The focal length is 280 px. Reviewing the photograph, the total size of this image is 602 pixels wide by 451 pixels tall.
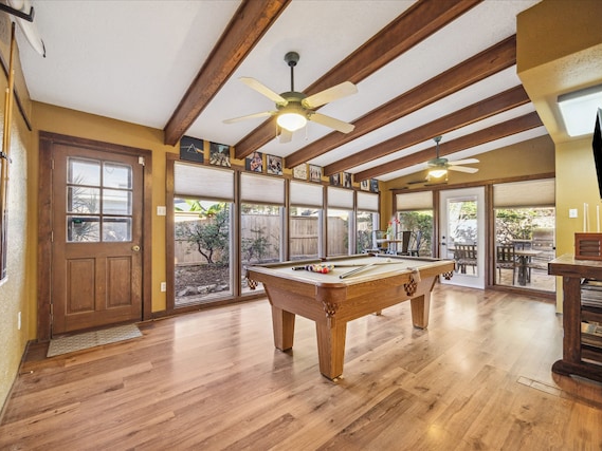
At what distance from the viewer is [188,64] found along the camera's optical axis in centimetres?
245

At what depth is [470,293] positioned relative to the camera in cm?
516

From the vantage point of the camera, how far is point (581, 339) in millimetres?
2283

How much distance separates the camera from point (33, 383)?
203 cm

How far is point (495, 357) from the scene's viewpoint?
2.58 metres

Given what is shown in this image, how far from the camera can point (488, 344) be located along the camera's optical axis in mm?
2853

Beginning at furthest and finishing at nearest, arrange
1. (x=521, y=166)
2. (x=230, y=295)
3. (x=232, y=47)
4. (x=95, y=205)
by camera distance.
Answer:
1. (x=521, y=166)
2. (x=230, y=295)
3. (x=95, y=205)
4. (x=232, y=47)

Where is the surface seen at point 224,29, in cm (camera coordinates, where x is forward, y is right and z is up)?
(211, -59, 152)

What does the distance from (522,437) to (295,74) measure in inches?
125

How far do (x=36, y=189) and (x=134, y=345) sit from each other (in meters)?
1.93

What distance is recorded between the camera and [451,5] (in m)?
1.91

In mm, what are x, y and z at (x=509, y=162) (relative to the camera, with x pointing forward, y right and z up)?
(5277, 3867, 1183)

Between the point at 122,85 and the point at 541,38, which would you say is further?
the point at 122,85

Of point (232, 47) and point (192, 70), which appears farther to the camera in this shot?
point (192, 70)

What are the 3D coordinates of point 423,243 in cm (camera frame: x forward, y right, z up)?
(657, 286, -42)

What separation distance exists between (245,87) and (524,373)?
3.62 metres

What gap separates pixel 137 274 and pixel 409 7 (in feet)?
12.7

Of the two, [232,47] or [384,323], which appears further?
[384,323]

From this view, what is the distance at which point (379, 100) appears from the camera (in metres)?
3.40

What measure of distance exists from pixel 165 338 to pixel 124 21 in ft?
9.42

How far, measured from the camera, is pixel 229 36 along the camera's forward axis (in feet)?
6.90

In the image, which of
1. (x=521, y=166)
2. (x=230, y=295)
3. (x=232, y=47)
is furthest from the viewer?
(x=521, y=166)

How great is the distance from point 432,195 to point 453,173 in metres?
0.63
